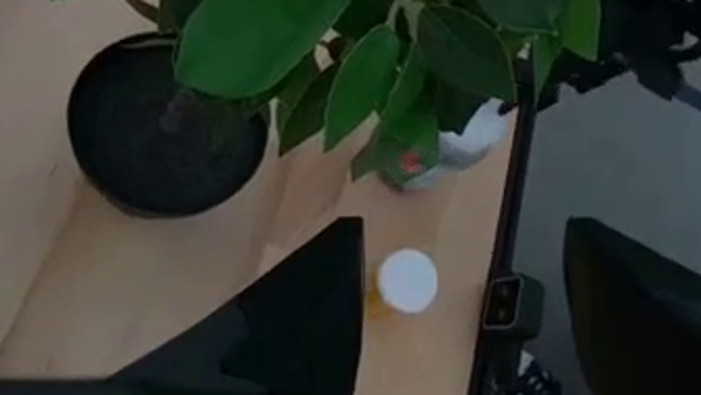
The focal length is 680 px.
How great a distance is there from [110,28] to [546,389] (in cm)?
123.5

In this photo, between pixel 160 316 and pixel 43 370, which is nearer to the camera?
pixel 43 370

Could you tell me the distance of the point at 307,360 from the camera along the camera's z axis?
7.0 cm

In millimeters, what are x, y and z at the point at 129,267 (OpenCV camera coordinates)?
(-154, 48, 498)

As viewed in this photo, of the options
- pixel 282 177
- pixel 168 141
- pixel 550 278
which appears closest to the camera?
pixel 168 141

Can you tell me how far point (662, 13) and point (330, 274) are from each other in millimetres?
382

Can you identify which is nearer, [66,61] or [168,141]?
[168,141]

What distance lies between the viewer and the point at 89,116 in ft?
1.388

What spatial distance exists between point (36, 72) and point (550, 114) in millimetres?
1418

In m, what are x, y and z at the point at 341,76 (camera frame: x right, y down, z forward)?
(-0.002, -0.029, 0.162)

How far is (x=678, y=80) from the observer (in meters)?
0.421

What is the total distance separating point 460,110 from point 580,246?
0.115 m

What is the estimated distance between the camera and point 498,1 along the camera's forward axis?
0.579 ft

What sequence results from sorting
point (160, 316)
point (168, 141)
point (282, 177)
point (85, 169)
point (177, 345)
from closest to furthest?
1. point (177, 345)
2. point (85, 169)
3. point (168, 141)
4. point (160, 316)
5. point (282, 177)

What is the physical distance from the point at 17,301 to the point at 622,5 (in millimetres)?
424

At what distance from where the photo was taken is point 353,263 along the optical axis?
9.1 cm

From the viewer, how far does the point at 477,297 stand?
0.598 m

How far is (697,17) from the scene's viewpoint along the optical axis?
1.251 feet

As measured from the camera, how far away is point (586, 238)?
0.306ft

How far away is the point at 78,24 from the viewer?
52.7 cm

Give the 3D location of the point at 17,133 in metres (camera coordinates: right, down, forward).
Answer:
(-0.232, -0.046, 0.492)

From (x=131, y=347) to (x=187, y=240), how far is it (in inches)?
3.24

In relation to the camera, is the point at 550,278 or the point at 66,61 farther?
the point at 550,278
